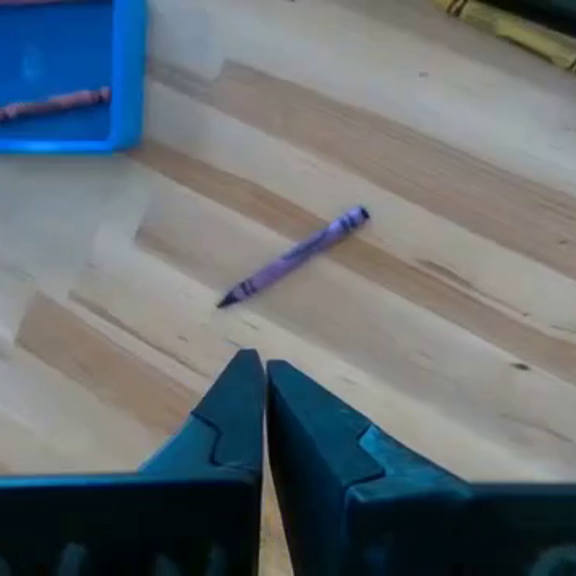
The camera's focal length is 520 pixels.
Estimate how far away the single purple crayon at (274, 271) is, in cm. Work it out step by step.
Real size ≈ 9.3 cm
Edges: (219, 308), (366, 211)
Size in the image = √((366 - 219)² + (308 - 211)²) = 176 px
Depth = focal length × real size / size in the image = 520 × 9.3 / 176 = 27.5 cm
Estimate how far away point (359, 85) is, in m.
0.26
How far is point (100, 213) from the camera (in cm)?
30.2
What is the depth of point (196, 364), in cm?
29.5
